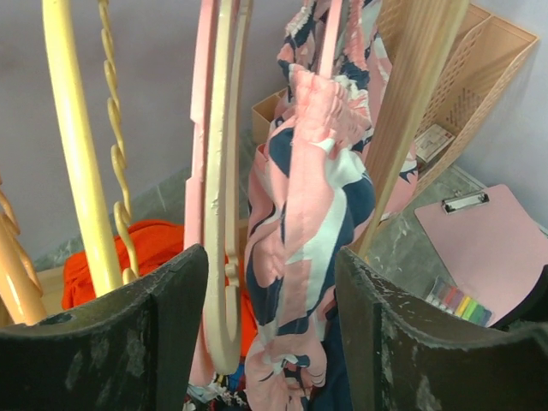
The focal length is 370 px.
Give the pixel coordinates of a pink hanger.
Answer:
(199, 128)

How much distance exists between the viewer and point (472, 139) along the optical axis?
74.7 centimetres

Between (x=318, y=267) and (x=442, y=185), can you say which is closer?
(x=318, y=267)

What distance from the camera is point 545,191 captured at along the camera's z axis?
684 mm

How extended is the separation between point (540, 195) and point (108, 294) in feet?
2.705

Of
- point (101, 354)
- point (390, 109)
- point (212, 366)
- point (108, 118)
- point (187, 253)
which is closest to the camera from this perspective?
point (101, 354)

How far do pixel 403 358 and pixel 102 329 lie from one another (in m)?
0.053

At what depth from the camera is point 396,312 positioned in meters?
0.080

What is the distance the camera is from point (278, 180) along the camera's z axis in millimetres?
198

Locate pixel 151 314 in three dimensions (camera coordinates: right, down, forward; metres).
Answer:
(-0.028, 0.025, 0.086)

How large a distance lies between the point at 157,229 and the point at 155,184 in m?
0.188

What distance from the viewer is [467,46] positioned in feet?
1.953

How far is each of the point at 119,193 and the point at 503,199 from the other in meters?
0.734

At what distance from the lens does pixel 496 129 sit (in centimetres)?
69.4

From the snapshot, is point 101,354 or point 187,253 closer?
point 101,354

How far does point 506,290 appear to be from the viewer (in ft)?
2.007

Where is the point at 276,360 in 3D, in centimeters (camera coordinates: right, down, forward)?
(0.2, 9.7, 23.0)

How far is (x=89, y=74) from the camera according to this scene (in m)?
0.504
